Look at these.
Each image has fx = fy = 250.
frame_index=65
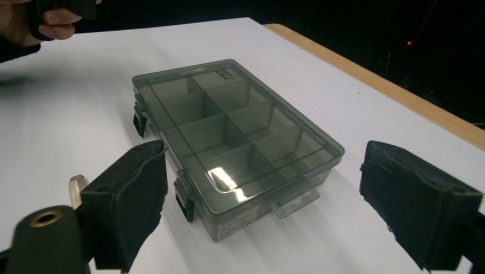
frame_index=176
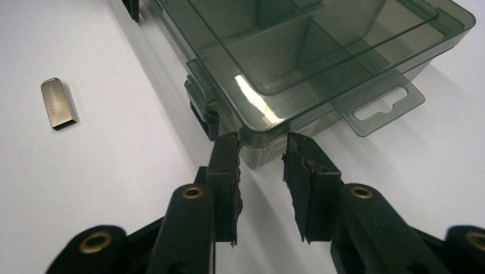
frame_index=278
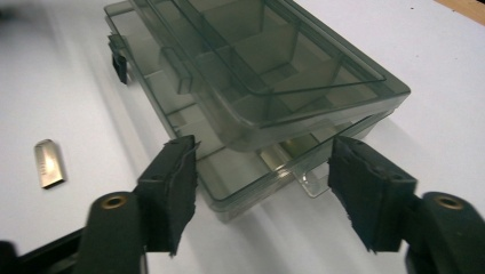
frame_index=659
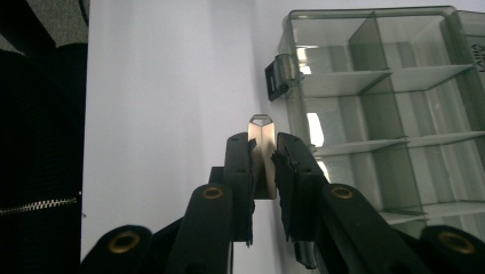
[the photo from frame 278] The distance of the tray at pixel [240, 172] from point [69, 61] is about 19.1 centimetres.
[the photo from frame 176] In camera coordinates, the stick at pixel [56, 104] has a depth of 14.7 centimetres.
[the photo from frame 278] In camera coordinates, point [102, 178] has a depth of 16.2 centimetres.
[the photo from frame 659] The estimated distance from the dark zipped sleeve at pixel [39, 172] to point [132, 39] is 12.6 centimetres.
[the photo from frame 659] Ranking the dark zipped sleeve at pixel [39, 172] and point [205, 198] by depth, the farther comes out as the dark zipped sleeve at pixel [39, 172].
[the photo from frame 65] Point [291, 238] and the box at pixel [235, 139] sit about 10.3 centimetres from each other.
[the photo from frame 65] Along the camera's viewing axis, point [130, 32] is 48.2 centimetres out.
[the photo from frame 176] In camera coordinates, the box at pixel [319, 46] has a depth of 11.8 centimetres.
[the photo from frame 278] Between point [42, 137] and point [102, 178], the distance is 6.1 centimetres.
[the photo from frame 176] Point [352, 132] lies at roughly 14.6 centimetres from the camera.
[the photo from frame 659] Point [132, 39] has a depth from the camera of 20.0 centimetres.
